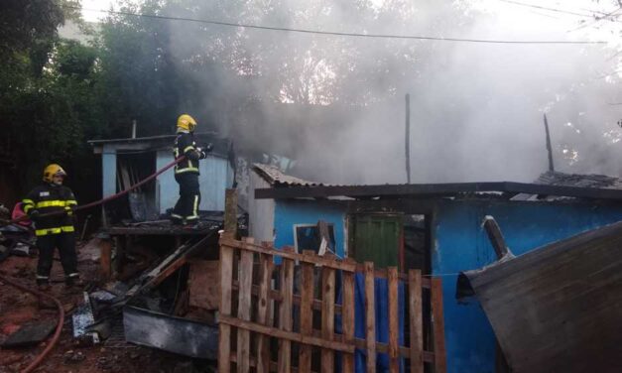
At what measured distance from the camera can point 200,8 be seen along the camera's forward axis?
1461 cm

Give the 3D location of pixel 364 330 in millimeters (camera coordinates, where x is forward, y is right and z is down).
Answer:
(3605, 433, 1168)

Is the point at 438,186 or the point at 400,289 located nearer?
the point at 400,289

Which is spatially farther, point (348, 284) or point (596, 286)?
point (348, 284)

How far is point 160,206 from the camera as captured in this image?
11562 millimetres

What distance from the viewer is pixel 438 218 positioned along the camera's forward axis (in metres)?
5.74

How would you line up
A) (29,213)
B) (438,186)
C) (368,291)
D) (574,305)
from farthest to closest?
(29,213) → (438,186) → (368,291) → (574,305)

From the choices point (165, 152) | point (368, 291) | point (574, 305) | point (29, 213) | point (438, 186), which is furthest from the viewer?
point (165, 152)

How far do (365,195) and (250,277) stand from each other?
2.34 metres

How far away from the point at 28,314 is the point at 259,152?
417 inches

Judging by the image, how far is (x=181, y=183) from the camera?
25.3 ft

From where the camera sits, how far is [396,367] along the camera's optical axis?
3.44 m

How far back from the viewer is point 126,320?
496 centimetres

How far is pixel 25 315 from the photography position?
6277 millimetres

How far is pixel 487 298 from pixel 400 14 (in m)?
14.0

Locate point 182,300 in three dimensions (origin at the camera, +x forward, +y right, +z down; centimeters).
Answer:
(634, -183, 161)

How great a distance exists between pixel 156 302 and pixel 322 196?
2.87 meters

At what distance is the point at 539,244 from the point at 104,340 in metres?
5.76

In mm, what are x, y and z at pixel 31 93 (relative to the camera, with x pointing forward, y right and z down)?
(12086, -7586, -2515)

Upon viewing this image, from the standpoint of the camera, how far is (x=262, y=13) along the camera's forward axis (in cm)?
1493

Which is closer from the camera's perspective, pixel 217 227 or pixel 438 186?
pixel 438 186

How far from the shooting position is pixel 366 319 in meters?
3.50

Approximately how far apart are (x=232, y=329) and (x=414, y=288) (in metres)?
1.55
